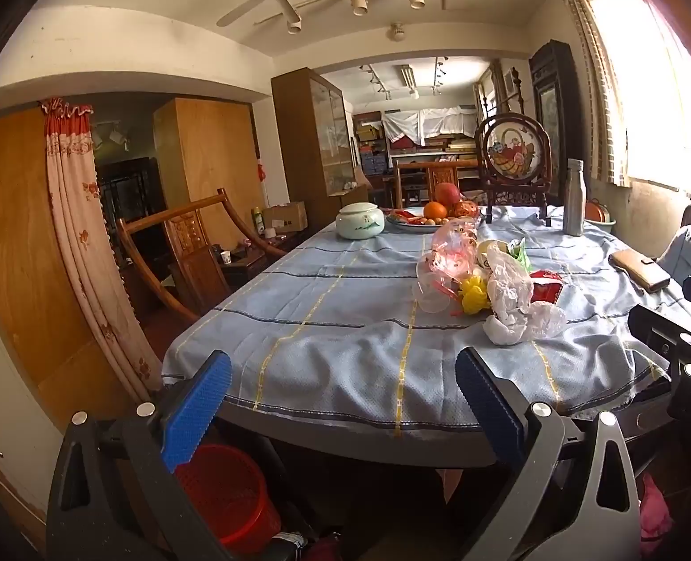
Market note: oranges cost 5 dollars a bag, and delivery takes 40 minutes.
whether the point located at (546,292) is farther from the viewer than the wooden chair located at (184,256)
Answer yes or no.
No
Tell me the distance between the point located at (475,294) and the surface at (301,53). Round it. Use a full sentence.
As the crow flies, the point located at (475,294) to the surface at (301,53) is 2.99 m.
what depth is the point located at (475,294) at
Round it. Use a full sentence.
The z-distance from the camera to the point located at (475,294) is 0.32 m.
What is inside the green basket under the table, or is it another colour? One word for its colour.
Red
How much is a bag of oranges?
5 dollars
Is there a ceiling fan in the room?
Yes, part of a ceiling fan shows at the top.
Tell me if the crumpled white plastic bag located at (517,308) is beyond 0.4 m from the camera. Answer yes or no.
No
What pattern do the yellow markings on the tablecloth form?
Stitched-looking lines
